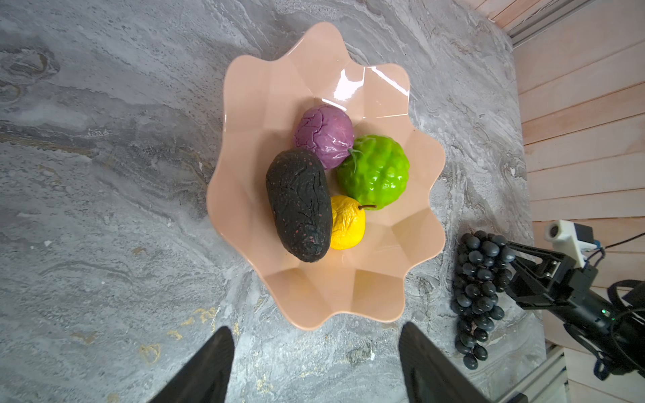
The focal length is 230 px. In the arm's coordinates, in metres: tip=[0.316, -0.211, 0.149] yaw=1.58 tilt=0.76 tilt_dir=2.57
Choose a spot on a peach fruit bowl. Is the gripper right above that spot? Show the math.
Peach fruit bowl: at (265, 104)
Going straight down, the gripper lands at: (246, 285)
Offset right in the picture ~ 0.002 m
Offset up in the picture ~ 0.150 m
Picture right, in the arm's axes = (cos(yaw), sin(yaw)) = (cos(1.58), sin(1.58)) = (-0.009, 1.000)
Picture up, in the arm's axes = (-sin(yaw), cos(yaw)) = (-1.000, -0.009)
Move = offset right * picture right + offset up * picture up = 0.002 * (-0.009, 1.000) + 0.150 * (-1.000, -0.009) = (-0.150, 0.001) m
Target = tip + move = (0.316, -0.211) + (-0.150, 0.001) = (0.166, -0.210) m
Distance to move = sqrt((-0.150)**2 + 0.001**2) = 0.150 m
Lined up (within 0.02 m)? 0.150 >= 0.02, so no
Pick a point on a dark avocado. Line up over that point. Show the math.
Dark avocado: at (299, 206)
Going straight down, the gripper lands at: (246, 285)
Offset right in the picture ~ 0.024 m
Offset up in the picture ~ 0.064 m
Picture right, in the arm's axes = (cos(yaw), sin(yaw)) = (cos(1.58), sin(1.58)) = (-0.009, 1.000)
Picture up, in the arm's axes = (-sin(yaw), cos(yaw)) = (-1.000, -0.009)
Move = offset right * picture right + offset up * picture up = 0.024 * (-0.009, 1.000) + 0.064 * (-1.000, -0.009) = (-0.064, 0.023) m
Target = tip + move = (0.316, -0.211) + (-0.064, 0.023) = (0.252, -0.188) m
Distance to move = sqrt((-0.064)**2 + 0.023**2) = 0.068 m
Already lined up (within 0.02 m)? 0.068 >= 0.02, so no
